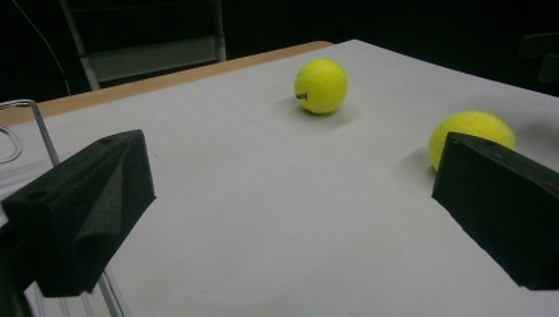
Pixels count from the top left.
**Is the separation between the spot at (158, 267) and the camera under 400 mm? Return a boolean.**
True

**Is the separation between the spot at (241, 189) and the camera under 500 mm? Return a boolean.**
True

**Is the separation between the spot at (12, 85) and the camera under 900 mm? Return a boolean.**
False

**Is the separation between the spot at (314, 102) and the camera under 500 mm? Return a boolean.**
True

**Is the separation between the spot at (359, 280) and the camera under 320 mm? Return a boolean.**
True

